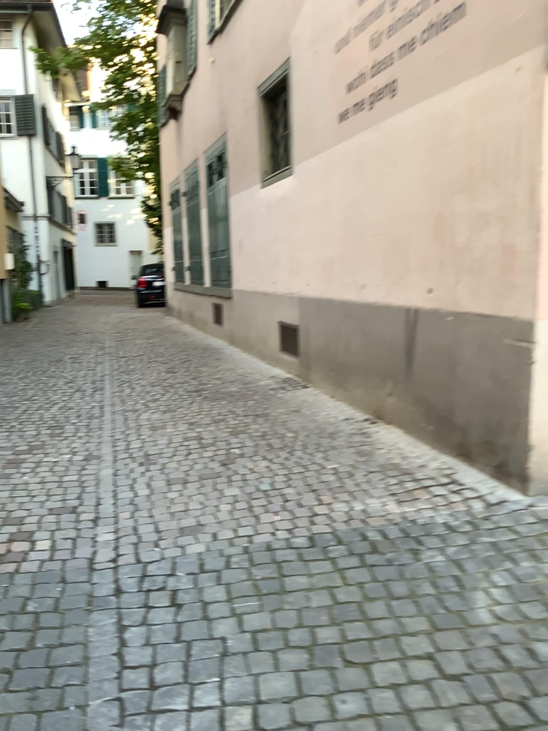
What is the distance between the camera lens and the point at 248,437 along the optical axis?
4402mm

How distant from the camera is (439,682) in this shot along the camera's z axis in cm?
182

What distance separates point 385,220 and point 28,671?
352 cm

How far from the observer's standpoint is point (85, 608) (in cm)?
229

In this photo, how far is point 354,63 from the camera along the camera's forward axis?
4672 millimetres

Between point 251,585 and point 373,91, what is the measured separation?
357 centimetres

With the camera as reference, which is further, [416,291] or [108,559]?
[416,291]

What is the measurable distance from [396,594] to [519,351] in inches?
58.2

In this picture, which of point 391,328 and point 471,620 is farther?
point 391,328

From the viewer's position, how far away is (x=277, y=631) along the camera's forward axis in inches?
83.3

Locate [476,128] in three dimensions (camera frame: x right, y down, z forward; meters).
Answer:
(1.12, -1.26, 3.33)

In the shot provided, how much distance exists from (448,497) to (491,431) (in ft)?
1.60

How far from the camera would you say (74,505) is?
3.24 m

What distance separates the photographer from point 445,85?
359cm

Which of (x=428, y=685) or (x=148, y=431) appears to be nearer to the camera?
(x=428, y=685)

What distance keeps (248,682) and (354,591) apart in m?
0.62

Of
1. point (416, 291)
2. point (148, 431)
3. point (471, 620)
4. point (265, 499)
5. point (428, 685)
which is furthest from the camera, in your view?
point (148, 431)

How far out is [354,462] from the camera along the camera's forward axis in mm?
3770

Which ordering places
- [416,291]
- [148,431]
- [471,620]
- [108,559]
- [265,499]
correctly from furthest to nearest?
[148,431], [416,291], [265,499], [108,559], [471,620]

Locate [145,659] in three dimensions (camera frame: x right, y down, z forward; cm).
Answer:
(-42, 99, 199)

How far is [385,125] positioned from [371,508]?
2.69m

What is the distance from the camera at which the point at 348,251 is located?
16.2 ft

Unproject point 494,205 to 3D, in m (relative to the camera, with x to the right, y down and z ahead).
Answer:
(1.18, -0.81, 3.24)
